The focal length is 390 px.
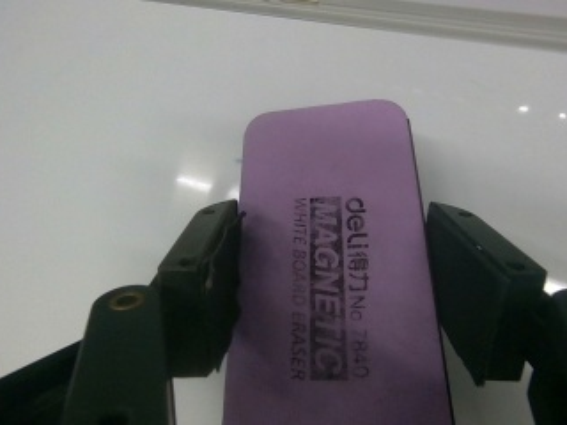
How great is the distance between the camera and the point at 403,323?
0.257ft

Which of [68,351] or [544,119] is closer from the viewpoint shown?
[68,351]

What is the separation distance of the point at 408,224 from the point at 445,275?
1.4cm

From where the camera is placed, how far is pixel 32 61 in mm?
199

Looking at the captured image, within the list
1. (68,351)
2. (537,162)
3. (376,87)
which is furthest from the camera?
(376,87)

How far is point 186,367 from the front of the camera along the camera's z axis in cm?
7.6

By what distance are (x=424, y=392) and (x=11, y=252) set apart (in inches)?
6.13

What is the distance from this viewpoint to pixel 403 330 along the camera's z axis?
0.255 ft

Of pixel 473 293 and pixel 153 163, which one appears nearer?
pixel 473 293

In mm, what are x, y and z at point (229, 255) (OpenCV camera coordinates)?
(-12, 9, 84)

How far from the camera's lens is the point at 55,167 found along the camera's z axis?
0.17 metres

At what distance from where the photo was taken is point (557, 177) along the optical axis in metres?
0.13

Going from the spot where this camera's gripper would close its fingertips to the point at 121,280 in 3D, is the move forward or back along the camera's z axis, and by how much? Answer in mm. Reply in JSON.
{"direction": "forward", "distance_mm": 27}

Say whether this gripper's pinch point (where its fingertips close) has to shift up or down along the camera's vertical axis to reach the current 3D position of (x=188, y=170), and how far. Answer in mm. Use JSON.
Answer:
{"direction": "up", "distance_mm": 23}

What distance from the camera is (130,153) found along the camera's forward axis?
0.16m

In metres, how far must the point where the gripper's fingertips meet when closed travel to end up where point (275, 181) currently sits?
0.03

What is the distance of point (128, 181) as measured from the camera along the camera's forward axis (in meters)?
0.16

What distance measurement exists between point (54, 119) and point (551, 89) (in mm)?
211

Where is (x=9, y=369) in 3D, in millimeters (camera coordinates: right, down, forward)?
(-93, 53, 132)

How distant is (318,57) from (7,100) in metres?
0.15

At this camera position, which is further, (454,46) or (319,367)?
(454,46)

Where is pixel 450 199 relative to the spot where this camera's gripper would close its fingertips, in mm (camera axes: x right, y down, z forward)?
(46, -11, 20)

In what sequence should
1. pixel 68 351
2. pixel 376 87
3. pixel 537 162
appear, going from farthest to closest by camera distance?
1. pixel 376 87
2. pixel 537 162
3. pixel 68 351

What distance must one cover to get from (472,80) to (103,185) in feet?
0.51

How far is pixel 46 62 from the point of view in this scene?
0.20 meters

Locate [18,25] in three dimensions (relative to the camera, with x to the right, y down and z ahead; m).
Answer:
(-0.145, -0.103, 0.214)
